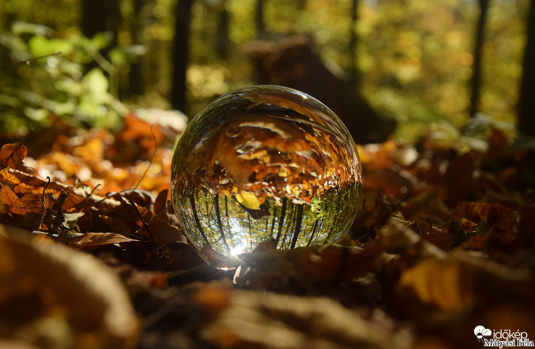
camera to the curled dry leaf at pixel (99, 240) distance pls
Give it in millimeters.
Approximately 260 millimeters.
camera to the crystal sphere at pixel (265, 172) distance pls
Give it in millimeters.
Approximately 267 millimeters.
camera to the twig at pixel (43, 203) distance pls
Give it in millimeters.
Approximately 272 millimeters.
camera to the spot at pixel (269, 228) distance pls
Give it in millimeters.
Approximately 267 millimeters.
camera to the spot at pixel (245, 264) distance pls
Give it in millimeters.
Approximately 247 millimeters.
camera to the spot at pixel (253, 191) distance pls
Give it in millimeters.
Approximately 267 millimeters.
